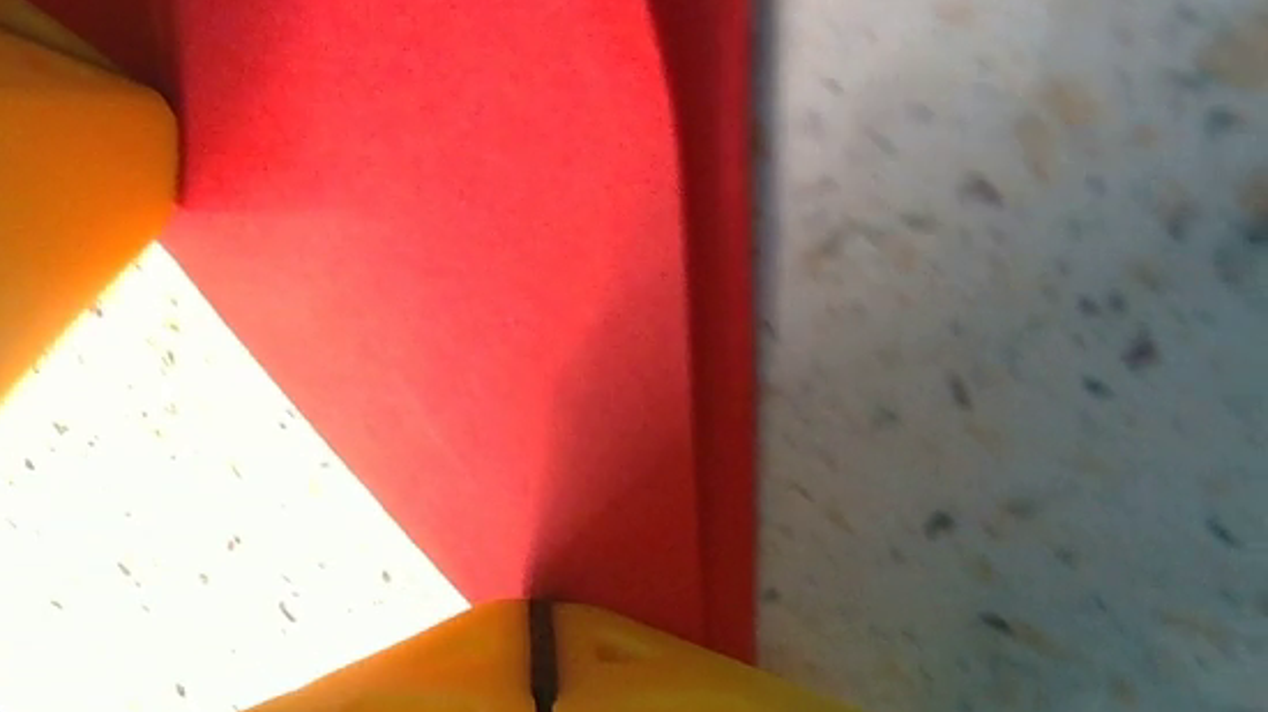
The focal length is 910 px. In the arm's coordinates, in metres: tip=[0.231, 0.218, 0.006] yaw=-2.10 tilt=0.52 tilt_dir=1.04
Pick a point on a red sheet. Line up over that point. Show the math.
Red sheet: at (446, 146)
Going straight down, the gripper lands at: (556, 640)
Offset right in the image ≈ -0.009 m
Offset up in the image ≈ 0.053 m
Image right, in the arm's axes = (cos(yaw), sin(yaw)) = (cos(-2.10), sin(-2.10)) = (-0.505, -0.863)
Image up, in the arm's axes = (-sin(yaw), cos(yaw)) = (0.863, -0.505)
Move = offset right * image right + offset up * image up = -0.009 * (-0.505, -0.863) + 0.053 * (0.863, -0.505) = (0.050, -0.019) m
Goal = tip + move = (0.231, 0.218) + (0.050, -0.019) = (0.281, 0.199) m
Length of the move = sqrt(0.050^2 + (-0.019)^2) = 0.053 m
Lined up to begin with (within 0.02 m)? 0.053 >= 0.02, so no
